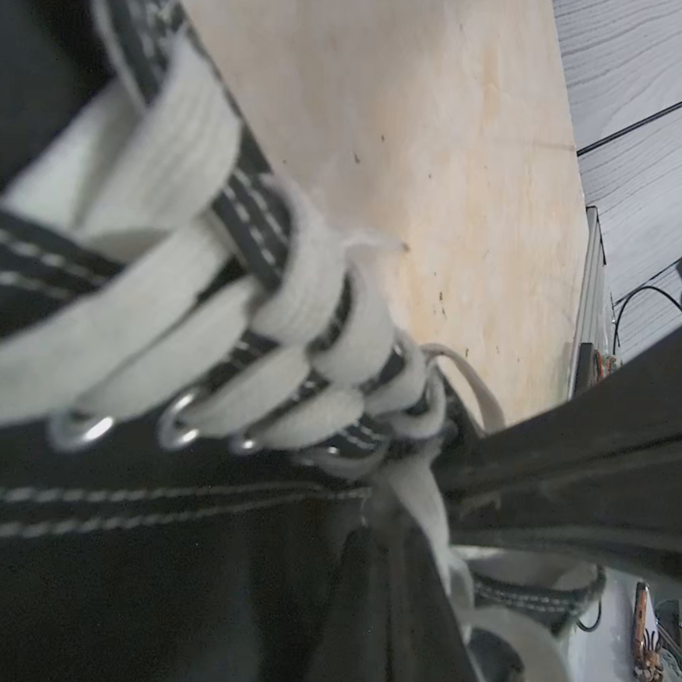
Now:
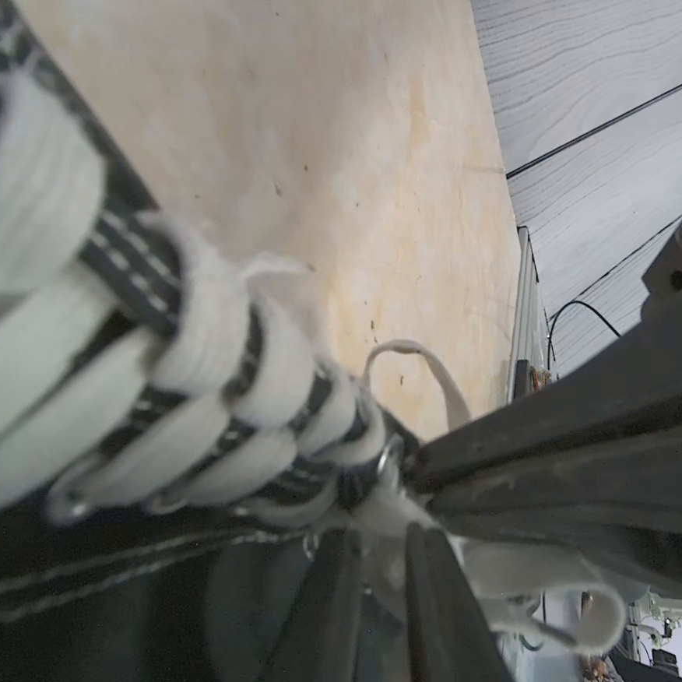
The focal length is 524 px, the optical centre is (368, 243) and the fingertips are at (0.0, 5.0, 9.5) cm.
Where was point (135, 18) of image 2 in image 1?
out of view
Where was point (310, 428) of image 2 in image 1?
[378, 393]
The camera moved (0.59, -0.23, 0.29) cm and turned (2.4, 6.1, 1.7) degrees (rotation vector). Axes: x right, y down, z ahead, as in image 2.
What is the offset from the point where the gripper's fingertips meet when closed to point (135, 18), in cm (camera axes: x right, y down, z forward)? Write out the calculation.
Match in image 1: out of view, so can't triangulate
Depth by eye ≈ 11.2 cm
Right of the camera ≈ -5.0 cm
Down from the camera ≈ -4.5 cm
Offset = (right, down, depth) − fingertips = (-5.0, -4.5, 11.2) − (0.0, 5.0, 9.5) = (-5.0, -9.5, 1.7) cm
Is that point where the fingertips would close? no
